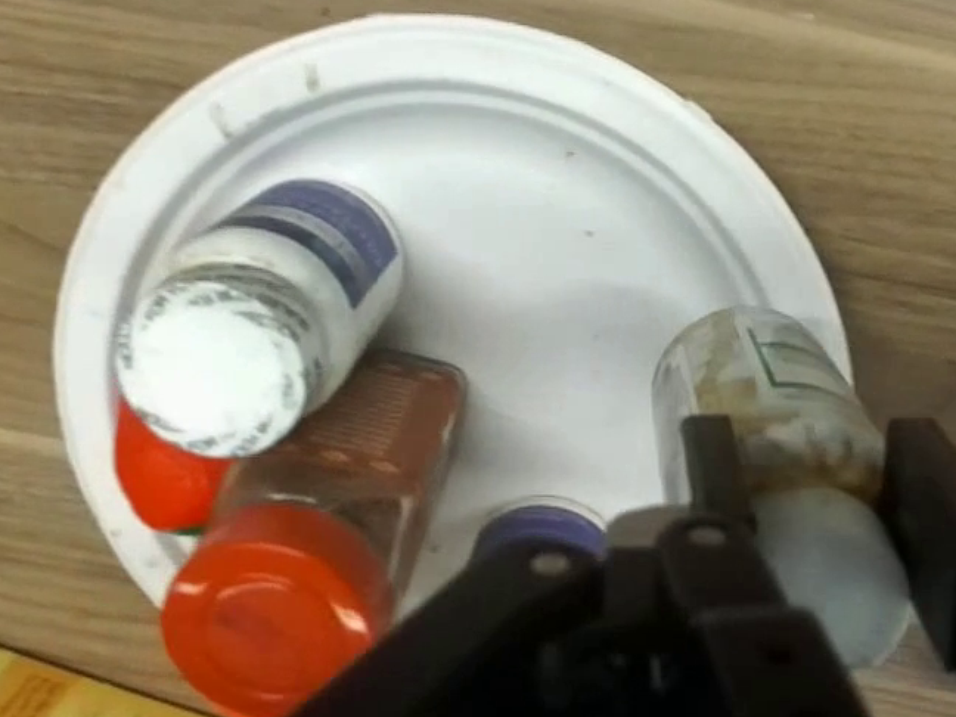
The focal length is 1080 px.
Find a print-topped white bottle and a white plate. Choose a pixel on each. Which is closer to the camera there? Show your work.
Print-topped white bottle: pixel (242, 337), depth ≈ 21.8 cm
White plate: pixel (596, 222), depth ≈ 29.2 cm
Comparison: 21.8 < 29.2
Closer to the camera: print-topped white bottle
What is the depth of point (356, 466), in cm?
24.2
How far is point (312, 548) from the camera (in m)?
0.214
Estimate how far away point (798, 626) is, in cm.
10.2
